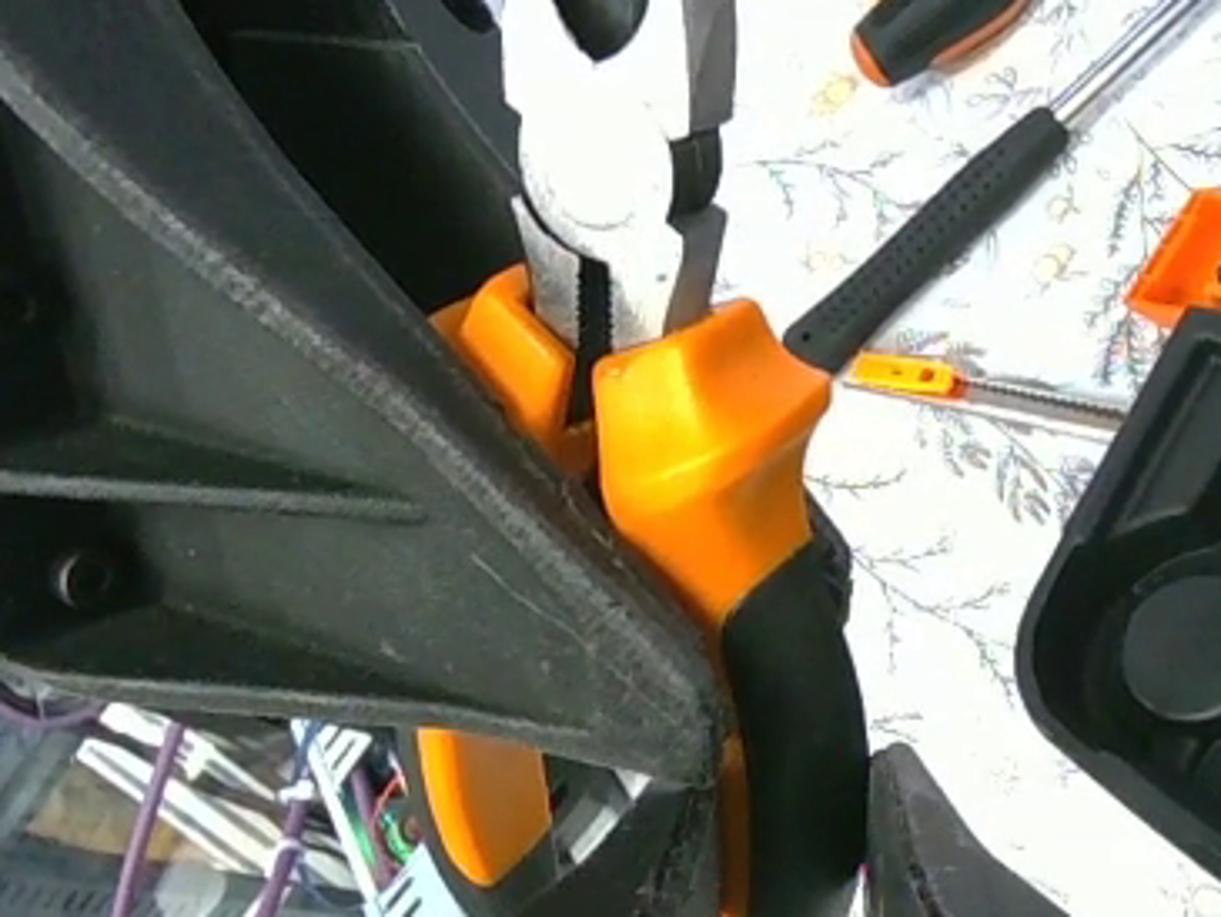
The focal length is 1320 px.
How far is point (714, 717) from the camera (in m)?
0.120
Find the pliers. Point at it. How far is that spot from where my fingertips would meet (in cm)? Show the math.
Where the fingertips would meet: at (795, 774), depth ≈ 14.9 cm
Pliers: at (660, 363), depth ≈ 11.5 cm
Ahead = object depth - fingertip depth = 11.5 - 14.9 = -3.4 cm
Right of the fingertips ≈ -1.2 cm
Down from the fingertips ≈ -4.0 cm
Distance = √(ahead² + right² + down²) = √((-3.4)² + (-1.2)² + (-4.0)²) = 5.4 cm
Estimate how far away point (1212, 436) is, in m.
0.302
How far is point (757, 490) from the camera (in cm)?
12.1
